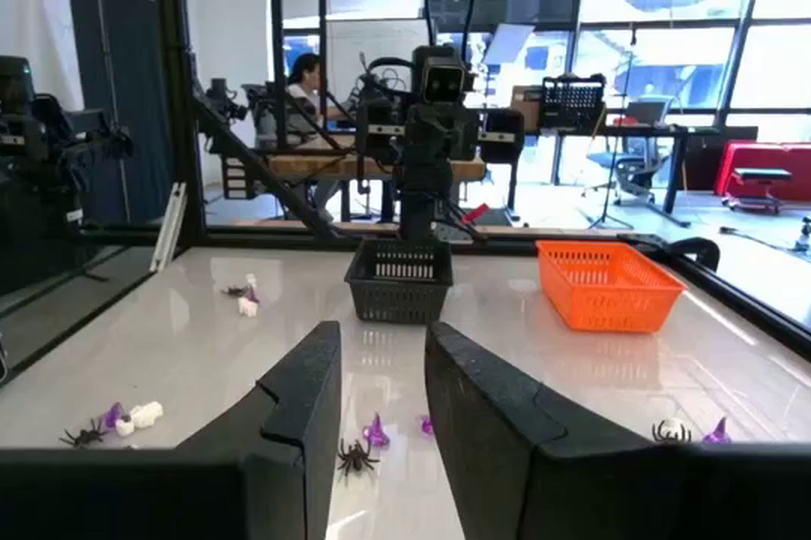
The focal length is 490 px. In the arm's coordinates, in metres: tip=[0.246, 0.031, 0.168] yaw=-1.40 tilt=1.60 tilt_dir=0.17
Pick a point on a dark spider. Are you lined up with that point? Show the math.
Dark spider: pixel (355, 459)
Spot straight below the gripper: below the image
Error right in the image ≈ -0.005 m
Error up in the image ≈ 0.167 m
Image right, in the arm's axes = (cos(yaw), sin(yaw)) = (cos(-1.40), sin(-1.40)) = (0.170, -0.985)
Image up, in the arm's axes = (-sin(yaw), cos(yaw)) = (0.985, 0.170)
Move = error right * image right + error up * image up = -0.005 * (0.170, -0.985) + 0.167 * (0.985, 0.170) = (0.164, 0.033) m
Target = tip + move = (0.246, 0.031) + (0.164, 0.033) = (0.410, 0.064) m
Distance to move = sqrt(0.164^2 + 0.033^2) = 0.167 m
Lined up (within 0.02 m)? 0.167 >= 0.02, so no
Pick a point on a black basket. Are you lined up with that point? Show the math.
Black basket: pixel (391, 291)
Spot straight below the gripper: below the image
Error right in the image ≈ 0.035 m
Error up in the image ≈ 0.381 m
Image right, in the arm's axes = (cos(yaw), sin(yaw)) = (cos(-1.40), sin(-1.40)) = (0.170, -0.985)
Image up, in the arm's axes = (-sin(yaw), cos(yaw)) = (0.985, 0.170)
Move = error right * image right + error up * image up = 0.035 * (0.170, -0.985) + 0.381 * (0.985, 0.170) = (0.381, 0.030) m
Target = tip + move = (0.246, 0.031) + (0.381, 0.030) = (0.627, 0.061) m
Distance to move = sqrt(0.381^2 + 0.030^2) = 0.382 m
Lined up (within 0.02 m)? 0.382 >= 0.02, so no
